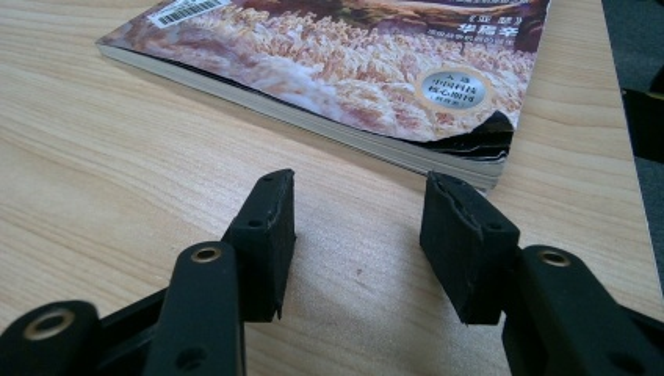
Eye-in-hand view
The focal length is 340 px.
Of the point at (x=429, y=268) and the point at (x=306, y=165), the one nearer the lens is the point at (x=429, y=268).
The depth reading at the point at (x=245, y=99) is 141mm.
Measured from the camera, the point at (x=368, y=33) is 160mm away.
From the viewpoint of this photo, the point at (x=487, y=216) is 71mm away.
